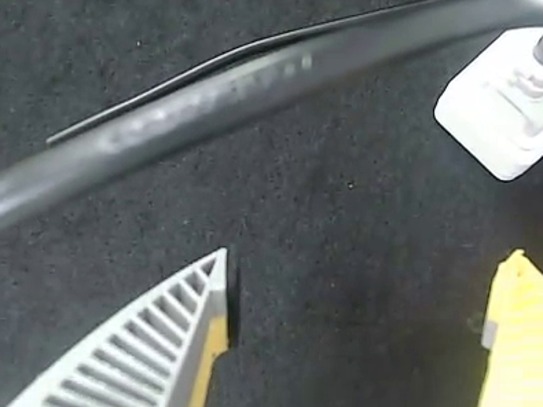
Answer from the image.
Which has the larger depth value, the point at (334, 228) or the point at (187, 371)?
The point at (334, 228) is deeper.
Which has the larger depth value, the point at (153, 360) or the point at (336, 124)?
The point at (336, 124) is deeper.
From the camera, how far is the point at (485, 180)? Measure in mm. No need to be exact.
That's 171 millimeters.
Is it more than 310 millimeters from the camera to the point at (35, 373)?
no
